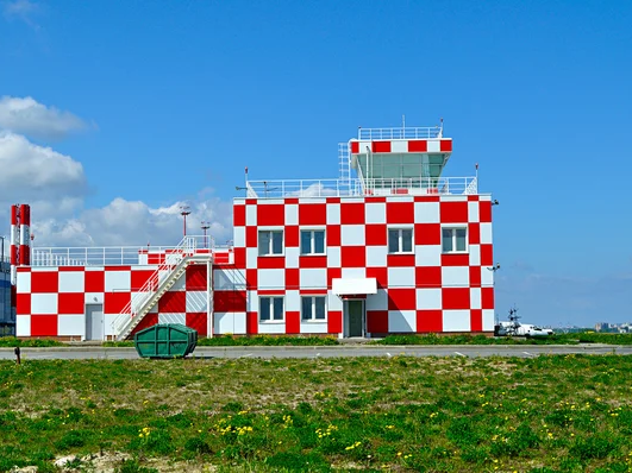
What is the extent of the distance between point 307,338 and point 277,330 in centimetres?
336

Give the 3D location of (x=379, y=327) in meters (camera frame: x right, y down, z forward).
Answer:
(3.45, 4.99, 45.21)

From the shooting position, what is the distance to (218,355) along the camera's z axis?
31249 mm

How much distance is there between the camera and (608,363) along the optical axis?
25988 mm

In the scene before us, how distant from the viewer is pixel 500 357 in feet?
92.3

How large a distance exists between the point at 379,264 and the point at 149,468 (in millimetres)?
33859

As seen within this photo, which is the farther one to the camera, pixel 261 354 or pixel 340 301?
pixel 340 301

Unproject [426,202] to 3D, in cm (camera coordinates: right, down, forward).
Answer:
(610, -187, 4553)

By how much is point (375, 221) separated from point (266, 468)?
34.2 m

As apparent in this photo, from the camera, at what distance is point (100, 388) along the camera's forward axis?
2012cm

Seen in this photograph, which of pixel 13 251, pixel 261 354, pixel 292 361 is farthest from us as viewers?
pixel 13 251

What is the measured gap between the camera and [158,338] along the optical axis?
94.2 feet

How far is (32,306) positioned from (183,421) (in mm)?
33903

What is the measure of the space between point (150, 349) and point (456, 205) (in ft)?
73.2

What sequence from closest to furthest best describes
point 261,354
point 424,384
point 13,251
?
point 424,384 → point 261,354 → point 13,251

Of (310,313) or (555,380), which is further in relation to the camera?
(310,313)

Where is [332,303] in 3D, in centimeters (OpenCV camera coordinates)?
(91, 369, 4524)

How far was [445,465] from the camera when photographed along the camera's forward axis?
474 inches

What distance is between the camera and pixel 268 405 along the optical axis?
58.1ft

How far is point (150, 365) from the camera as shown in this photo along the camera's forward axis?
999 inches

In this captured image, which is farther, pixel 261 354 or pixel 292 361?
pixel 261 354

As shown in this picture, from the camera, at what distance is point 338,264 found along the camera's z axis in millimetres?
45396

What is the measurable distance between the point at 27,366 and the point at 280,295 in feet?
71.0
